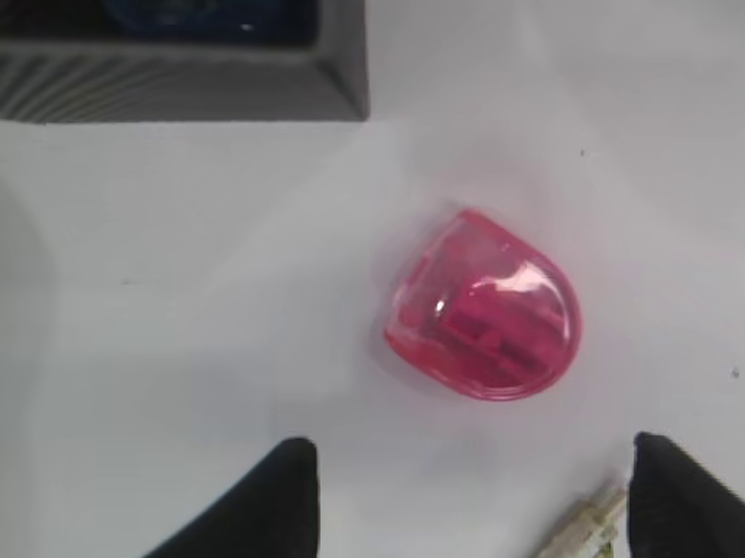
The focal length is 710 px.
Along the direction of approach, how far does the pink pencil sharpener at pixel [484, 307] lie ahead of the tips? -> 0.041 metres from the fingertips.
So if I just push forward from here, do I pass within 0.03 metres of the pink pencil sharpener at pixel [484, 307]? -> Yes.
